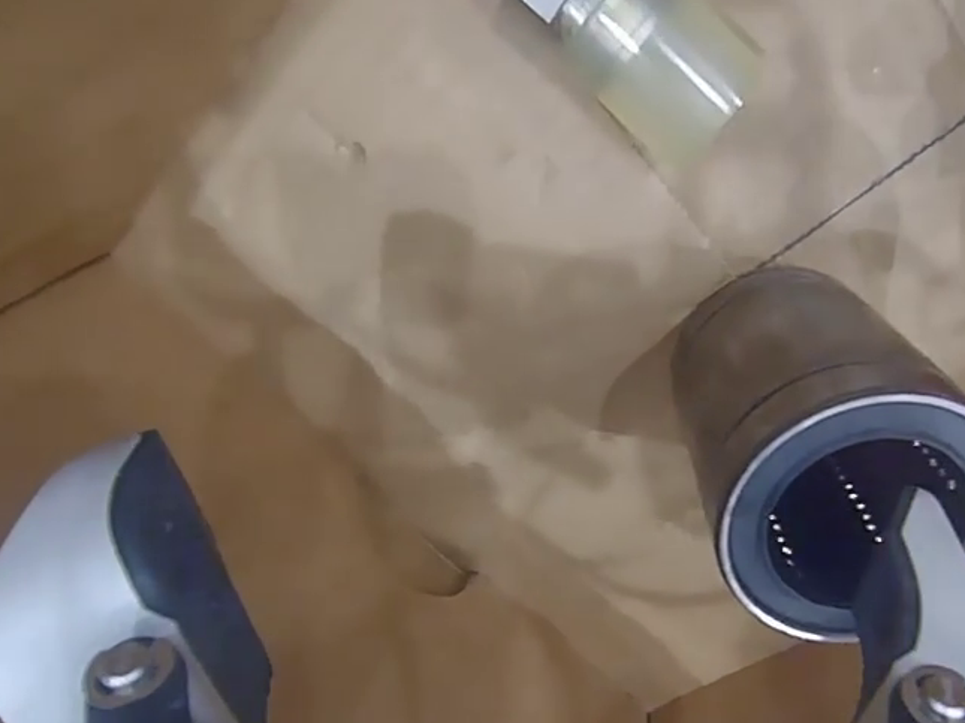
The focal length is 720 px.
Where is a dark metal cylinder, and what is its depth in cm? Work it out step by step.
Position in the image: (816, 418)
Endpoints: (703, 501), (952, 383)
Size in the image = sqrt((952 - 703)^2 + (501 - 383)^2) = 276 px
Actual size: about 4.5 cm
Depth = focal length * actual size / size in the image = 720 * 4.5 / 276 = 11.7 cm
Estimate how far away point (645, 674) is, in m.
0.25
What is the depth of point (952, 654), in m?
0.09
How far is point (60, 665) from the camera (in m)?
0.08
